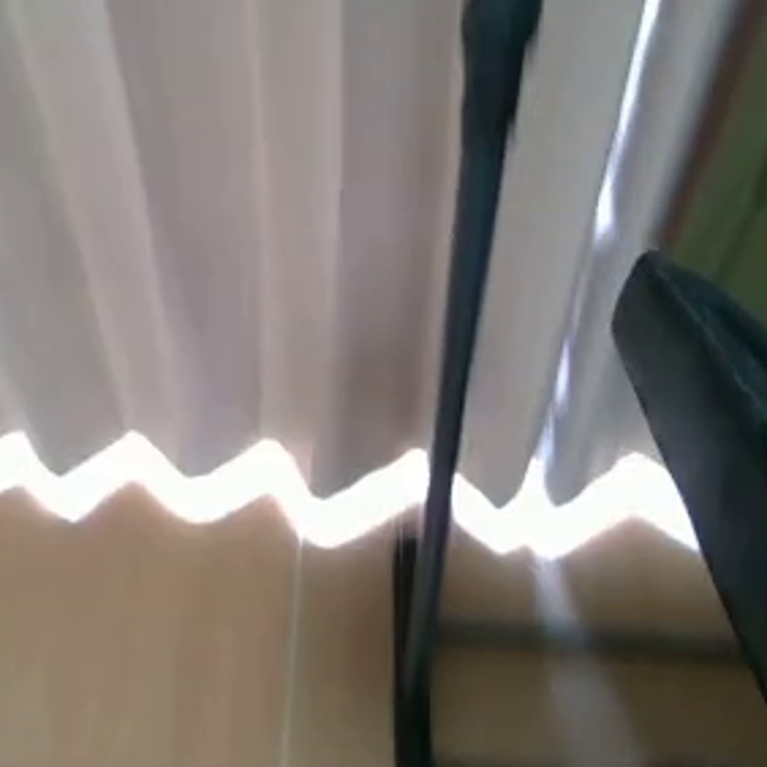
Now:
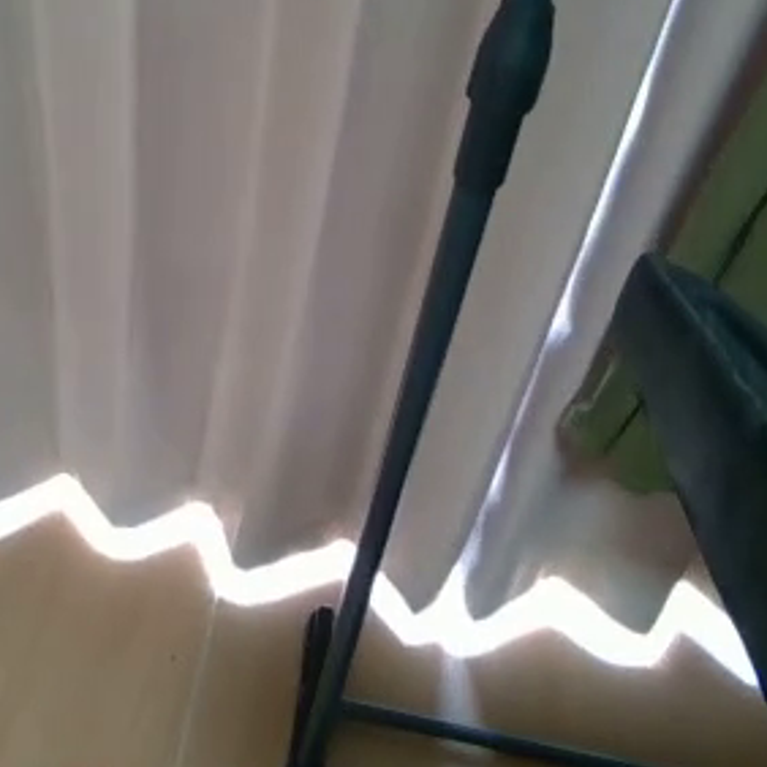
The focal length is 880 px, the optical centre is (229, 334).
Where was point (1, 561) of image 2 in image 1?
[80, 524]
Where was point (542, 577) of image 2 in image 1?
[622, 456]
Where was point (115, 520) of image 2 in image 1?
[187, 469]
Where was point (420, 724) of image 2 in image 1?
[519, 634]
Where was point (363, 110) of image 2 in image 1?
[360, 35]
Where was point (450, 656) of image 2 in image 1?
[541, 558]
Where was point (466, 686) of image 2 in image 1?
[560, 587]
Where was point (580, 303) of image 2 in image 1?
[620, 202]
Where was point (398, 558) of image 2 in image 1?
[473, 462]
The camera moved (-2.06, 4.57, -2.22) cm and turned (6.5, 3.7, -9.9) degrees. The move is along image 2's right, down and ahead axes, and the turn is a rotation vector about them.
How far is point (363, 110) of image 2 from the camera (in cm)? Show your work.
In image 1: (360, 35)
Lens distortion: small
With the camera's turn undone = (360, 35) rotated by (-6.5, -3.7, 9.9) degrees = (339, 165)
Shift in y = 165 − 110 = 55 px
Pixels from centre = 165 − 334 = -169 px
Depth = (focal length × move down − pixels from centre × move ahead) / shift = (880 × 4.57 − (-169) × (-2.22)) / 55 = (4021.6 − 375.18) / 55 = 3646.42 / 55 = 66.3 cm
